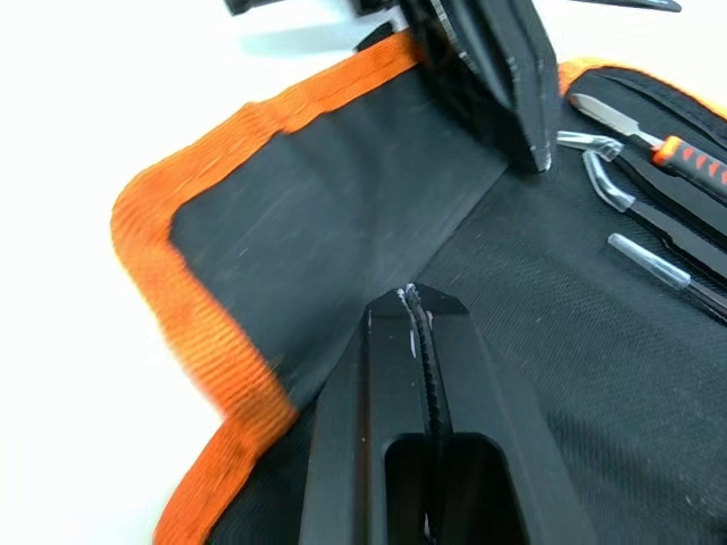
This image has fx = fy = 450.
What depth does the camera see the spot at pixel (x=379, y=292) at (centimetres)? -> 10.0 centimetres
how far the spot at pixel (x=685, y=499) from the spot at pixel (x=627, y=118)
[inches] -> 4.1 inches
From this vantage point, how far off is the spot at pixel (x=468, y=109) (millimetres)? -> 126 millimetres
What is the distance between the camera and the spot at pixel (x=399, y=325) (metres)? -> 0.074 metres
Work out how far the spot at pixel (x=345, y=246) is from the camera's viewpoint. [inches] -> 4.1 inches
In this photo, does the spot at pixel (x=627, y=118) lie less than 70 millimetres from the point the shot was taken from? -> no
